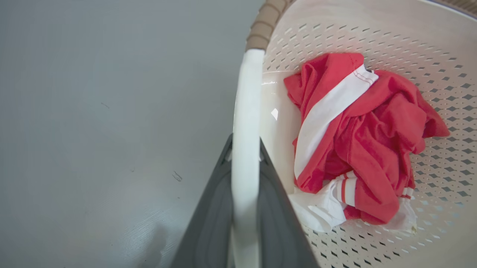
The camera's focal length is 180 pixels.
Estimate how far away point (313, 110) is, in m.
0.176
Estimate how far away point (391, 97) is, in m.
0.179
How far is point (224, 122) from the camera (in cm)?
23.9
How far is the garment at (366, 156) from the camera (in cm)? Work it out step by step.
Real size ~ 15.5 cm
Edge pixels: (366, 71), (366, 221)
Apparent size = 221 - 71 = 150 px
Depth = focal length * real size / apparent size = 180 * 15.5 / 150 = 18.6 cm
